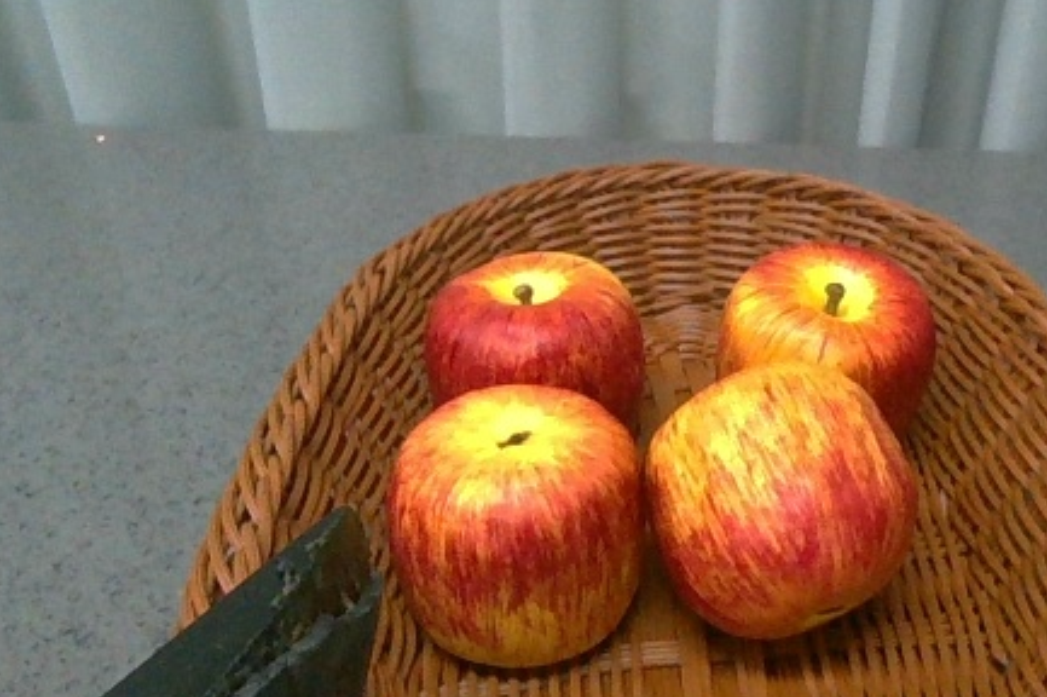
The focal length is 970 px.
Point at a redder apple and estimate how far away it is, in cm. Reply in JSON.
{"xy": [516, 497], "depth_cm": 22.7}
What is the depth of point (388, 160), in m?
0.61
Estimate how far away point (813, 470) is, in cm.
22.9
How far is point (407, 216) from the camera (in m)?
0.53
